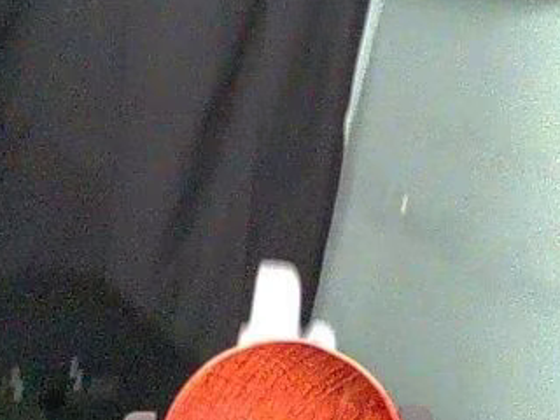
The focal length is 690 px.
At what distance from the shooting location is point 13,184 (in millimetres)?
807

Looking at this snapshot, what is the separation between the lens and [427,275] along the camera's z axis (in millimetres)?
896

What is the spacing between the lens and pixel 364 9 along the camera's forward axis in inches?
35.86

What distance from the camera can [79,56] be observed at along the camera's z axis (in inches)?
30.90

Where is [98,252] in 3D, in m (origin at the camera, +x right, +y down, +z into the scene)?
(-0.241, 0.057, 0.905)

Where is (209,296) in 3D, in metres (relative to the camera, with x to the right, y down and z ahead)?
(-0.104, 0.125, 1.004)

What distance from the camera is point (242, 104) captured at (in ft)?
2.991

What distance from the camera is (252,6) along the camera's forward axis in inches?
34.02

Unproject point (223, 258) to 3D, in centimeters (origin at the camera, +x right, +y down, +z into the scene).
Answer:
(-8.2, 6.8, 98.6)

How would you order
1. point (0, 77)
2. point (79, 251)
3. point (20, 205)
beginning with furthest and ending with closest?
point (79, 251)
point (20, 205)
point (0, 77)

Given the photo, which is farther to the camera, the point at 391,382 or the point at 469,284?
the point at 391,382

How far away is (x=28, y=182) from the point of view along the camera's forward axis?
81.6 cm

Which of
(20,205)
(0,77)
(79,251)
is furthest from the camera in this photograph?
(79,251)

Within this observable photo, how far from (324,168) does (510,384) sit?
1.159 feet

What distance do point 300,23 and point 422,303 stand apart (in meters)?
0.394

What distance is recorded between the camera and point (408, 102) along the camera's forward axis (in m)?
0.900

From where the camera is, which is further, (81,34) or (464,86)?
(464,86)

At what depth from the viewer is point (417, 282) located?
35.69 inches

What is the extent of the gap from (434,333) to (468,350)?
0.047 m

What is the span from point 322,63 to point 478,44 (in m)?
0.199

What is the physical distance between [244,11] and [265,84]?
4.01 inches

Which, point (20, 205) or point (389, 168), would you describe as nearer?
point (20, 205)

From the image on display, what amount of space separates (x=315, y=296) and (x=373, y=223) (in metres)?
0.153
